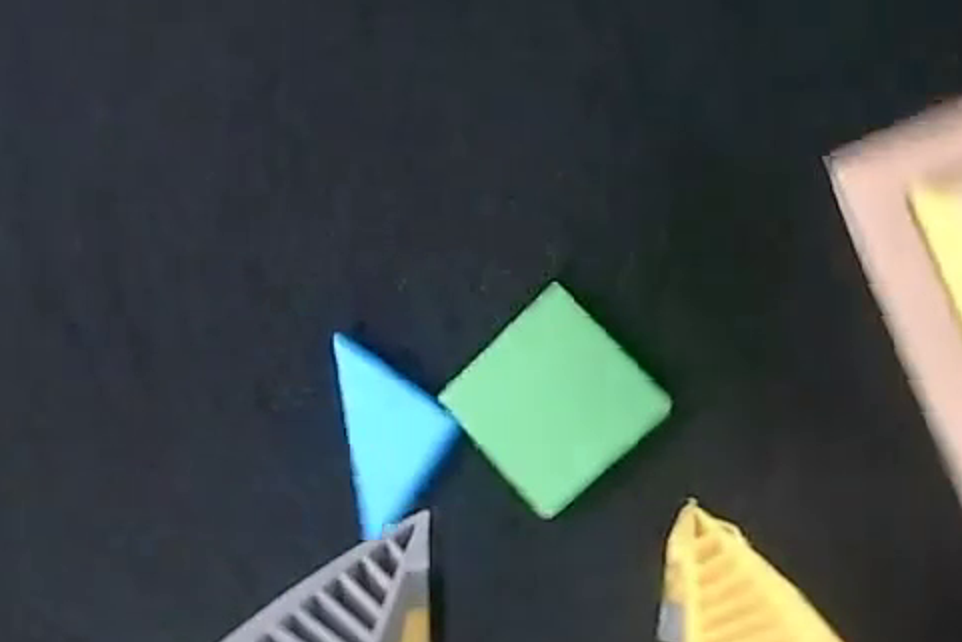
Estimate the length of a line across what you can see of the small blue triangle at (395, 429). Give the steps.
Actual size ~ 2.4 cm
Edge pixels: (347, 437), (454, 420)
Apparent size = sqrt((454 - 347)**2 + (437 - 420)**2) = 108 px
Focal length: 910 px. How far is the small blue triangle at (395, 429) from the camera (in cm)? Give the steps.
Distance = focal length * actual size / apparent size = 910 * 2.4 / 108 = 20.2 cm
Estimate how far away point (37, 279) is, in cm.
22.6
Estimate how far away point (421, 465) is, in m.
0.19
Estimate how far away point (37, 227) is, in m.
0.23
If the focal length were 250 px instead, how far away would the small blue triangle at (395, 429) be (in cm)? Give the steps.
Distance = focal length * actual size / apparent size = 250 * 2.4 / 108 = 5.6 cm
